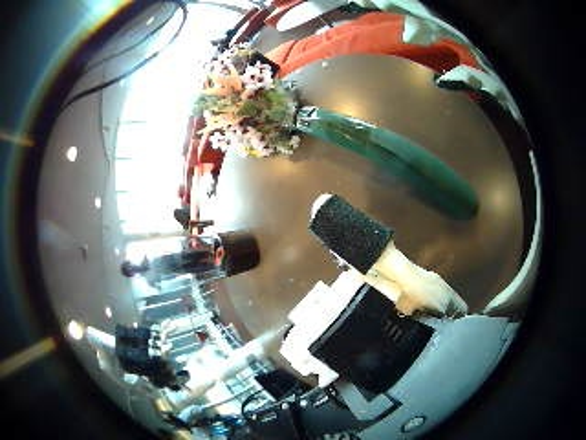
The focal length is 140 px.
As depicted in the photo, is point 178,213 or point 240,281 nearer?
point 240,281

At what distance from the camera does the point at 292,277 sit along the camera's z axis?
0.28 m

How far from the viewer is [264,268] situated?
0.34 m

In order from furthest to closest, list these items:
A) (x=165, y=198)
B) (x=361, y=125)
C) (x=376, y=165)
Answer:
(x=165, y=198)
(x=376, y=165)
(x=361, y=125)

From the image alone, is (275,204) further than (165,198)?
No

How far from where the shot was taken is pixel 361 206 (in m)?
0.17

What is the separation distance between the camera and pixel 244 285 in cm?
43.6

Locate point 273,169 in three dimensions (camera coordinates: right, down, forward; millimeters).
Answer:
(-32, -103, 293)

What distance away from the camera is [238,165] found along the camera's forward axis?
403mm

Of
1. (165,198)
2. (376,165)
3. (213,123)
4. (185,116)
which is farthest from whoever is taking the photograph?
(165,198)

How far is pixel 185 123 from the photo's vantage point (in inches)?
114.14

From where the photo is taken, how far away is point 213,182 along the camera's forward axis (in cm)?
147.1

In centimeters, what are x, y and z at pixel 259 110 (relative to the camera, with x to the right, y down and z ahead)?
(-4.8, -17.7, 19.2)

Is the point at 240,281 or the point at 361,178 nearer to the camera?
the point at 361,178

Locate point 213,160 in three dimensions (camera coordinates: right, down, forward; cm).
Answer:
(-87.7, -66.1, 142.8)

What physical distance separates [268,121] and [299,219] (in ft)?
0.60

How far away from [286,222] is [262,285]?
0.673 feet

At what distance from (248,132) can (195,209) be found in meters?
2.71

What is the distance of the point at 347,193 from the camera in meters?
0.19

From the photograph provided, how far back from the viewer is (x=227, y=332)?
10.017 feet

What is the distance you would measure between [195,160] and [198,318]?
4522 mm

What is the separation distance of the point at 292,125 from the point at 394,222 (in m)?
0.20

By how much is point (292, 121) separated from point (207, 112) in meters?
0.19
